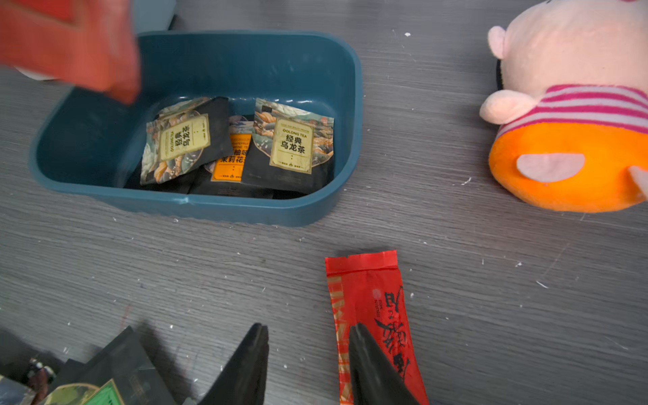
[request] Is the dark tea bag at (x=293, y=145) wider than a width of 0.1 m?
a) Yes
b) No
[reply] b
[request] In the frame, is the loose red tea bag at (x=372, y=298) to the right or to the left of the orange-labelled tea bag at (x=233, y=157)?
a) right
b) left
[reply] a
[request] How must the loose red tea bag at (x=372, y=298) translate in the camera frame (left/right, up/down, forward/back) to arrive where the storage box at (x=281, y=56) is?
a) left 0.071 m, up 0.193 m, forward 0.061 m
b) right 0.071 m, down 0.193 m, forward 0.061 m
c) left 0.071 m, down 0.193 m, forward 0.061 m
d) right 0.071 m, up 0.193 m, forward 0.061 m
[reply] a
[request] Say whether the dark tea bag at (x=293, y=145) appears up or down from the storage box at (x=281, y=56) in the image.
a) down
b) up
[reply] a
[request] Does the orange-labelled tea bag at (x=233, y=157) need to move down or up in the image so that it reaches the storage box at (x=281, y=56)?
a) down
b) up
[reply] b
